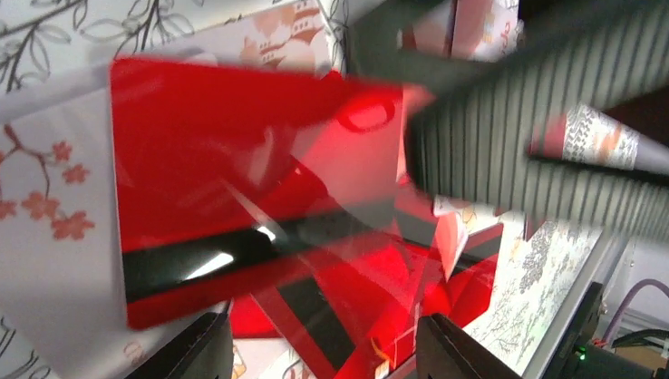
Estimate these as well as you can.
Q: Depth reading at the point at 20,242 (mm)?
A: 64 mm
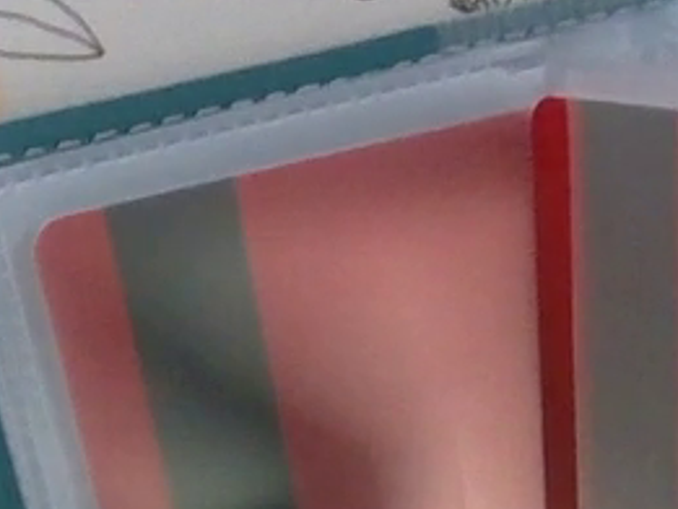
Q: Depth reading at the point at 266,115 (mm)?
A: 103 mm
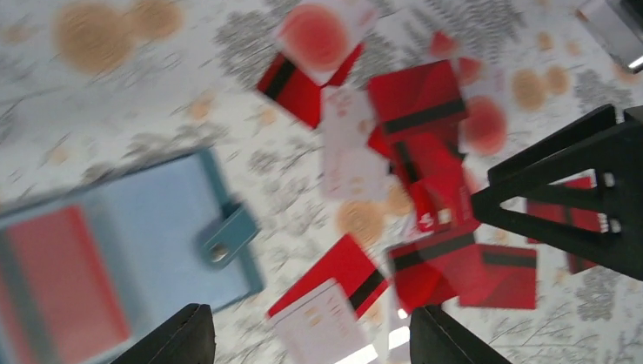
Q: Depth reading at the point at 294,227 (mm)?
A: 269 mm
